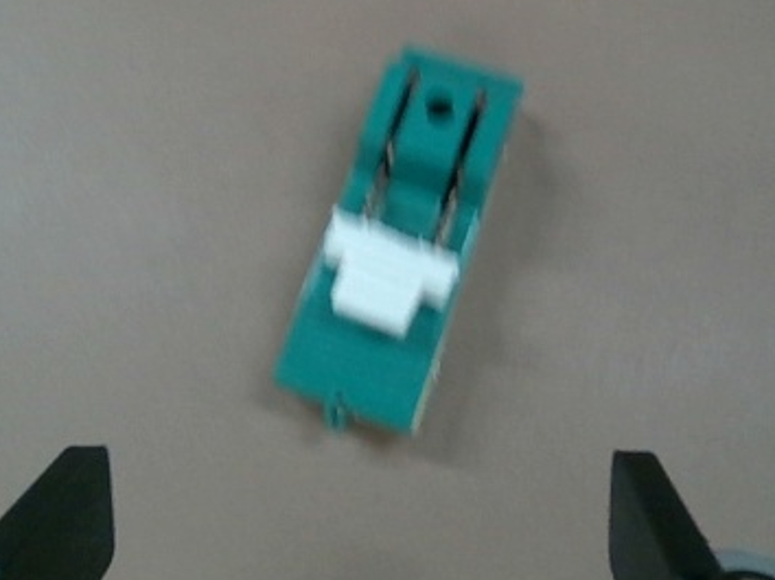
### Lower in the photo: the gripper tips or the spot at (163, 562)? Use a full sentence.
In the photo, the spot at (163, 562) appears lower than the gripper tips.

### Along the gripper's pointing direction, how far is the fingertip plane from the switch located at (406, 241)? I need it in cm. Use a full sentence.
Depth-wise, along the approach, the switch located at (406, 241) lies in front of the fingers by 8.3 cm.

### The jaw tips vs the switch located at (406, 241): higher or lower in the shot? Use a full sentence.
The jaw tips are lower in the shot.

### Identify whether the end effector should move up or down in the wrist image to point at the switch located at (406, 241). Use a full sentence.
For pointing at the switch located at (406, 241), the required shift in the wrist image is up.

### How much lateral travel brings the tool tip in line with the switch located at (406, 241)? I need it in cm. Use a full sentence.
In the left-right direction, the switch located at (406, 241) is displaced from the claw by 0.8 cm right.

